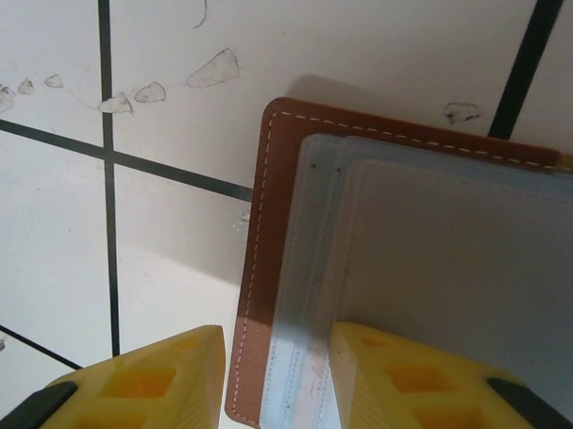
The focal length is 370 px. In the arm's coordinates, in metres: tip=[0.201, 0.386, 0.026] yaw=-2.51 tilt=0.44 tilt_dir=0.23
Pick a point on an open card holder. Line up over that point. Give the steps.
Open card holder: at (263, 260)
Where the gripper would land: (286, 332)
Error right in the picture ≈ -0.007 m
Error up in the picture ≈ 0.019 m
Picture right, in the arm's axes = (cos(yaw), sin(yaw)) = (cos(-2.51), sin(-2.51)) = (-0.807, -0.590)
Picture up, in the arm's axes = (-sin(yaw), cos(yaw)) = (0.590, -0.807)
Move = error right × picture right + error up × picture up = -0.007 × (-0.807, -0.590) + 0.019 × (0.590, -0.807) = (0.017, -0.011) m
Goal = tip + move = (0.201, 0.386) + (0.017, -0.011) = (0.218, 0.375) m
Length of the move = √(0.017² + (-0.011)²) = 0.02025 m
Lined up before the move (within 0.02 m)? 0.02025 ≥ 0.02, so no
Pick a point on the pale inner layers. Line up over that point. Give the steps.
Pale inner layers: at (441, 260)
Where the gripper would land: (286, 332)
Error right in the picture ≈ 0.034 m
Error up in the picture ≈ 0.026 m
Picture right, in the arm's axes = (cos(yaw), sin(yaw)) = (cos(-2.51), sin(-2.51)) = (-0.807, -0.590)
Picture up, in the arm's axes = (-sin(yaw), cos(yaw)) = (0.590, -0.807)
Move = error right × picture right + error up × picture up = 0.034 × (-0.807, -0.590) + 0.026 × (0.590, -0.807) = (-0.012, -0.041) m
Goal = tip + move = (0.201, 0.386) + (-0.012, -0.041) = (0.189, 0.345) m
Length of the move = √((-0.012)² + (-0.041)²) = 0.043 m
Lined up before the move (within 0.02 m)? 0.043 ≥ 0.02, so no
